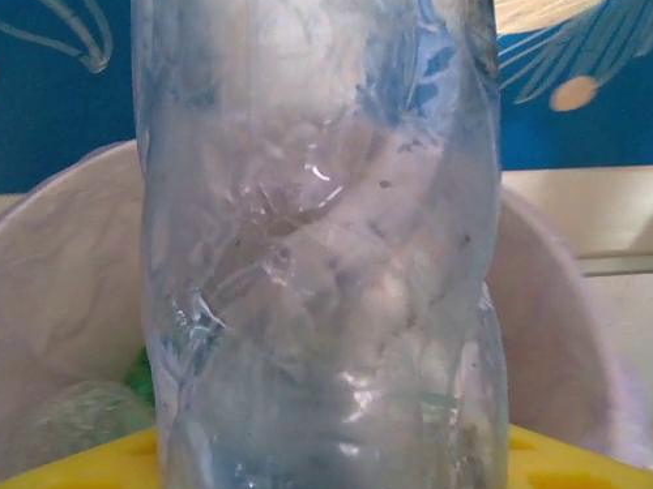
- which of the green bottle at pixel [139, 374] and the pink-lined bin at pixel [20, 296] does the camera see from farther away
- The green bottle
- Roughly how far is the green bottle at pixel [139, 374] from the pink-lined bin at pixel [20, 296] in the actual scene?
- 117 mm
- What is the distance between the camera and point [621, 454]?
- 168 mm
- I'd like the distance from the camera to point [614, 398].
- 180 mm
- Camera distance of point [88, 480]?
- 70 mm
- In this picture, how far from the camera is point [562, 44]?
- 414 mm
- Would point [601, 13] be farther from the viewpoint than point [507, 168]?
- No
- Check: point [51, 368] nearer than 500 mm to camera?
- Yes
